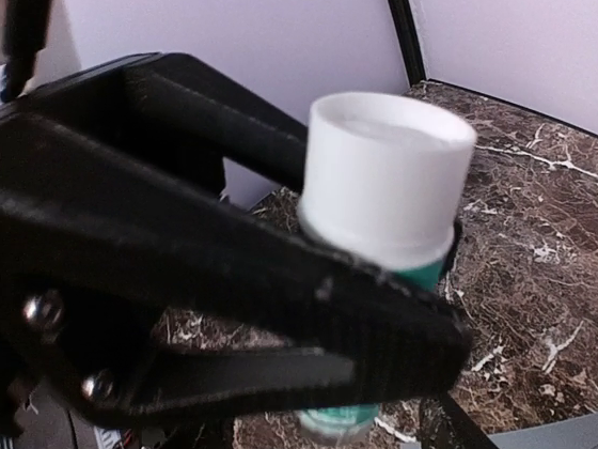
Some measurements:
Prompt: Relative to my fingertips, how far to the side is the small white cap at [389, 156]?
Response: right: 7 mm

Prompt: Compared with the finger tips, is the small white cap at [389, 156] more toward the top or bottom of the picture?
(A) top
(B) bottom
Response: (A)

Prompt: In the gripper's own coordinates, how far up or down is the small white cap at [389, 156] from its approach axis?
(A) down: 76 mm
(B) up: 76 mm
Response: (B)

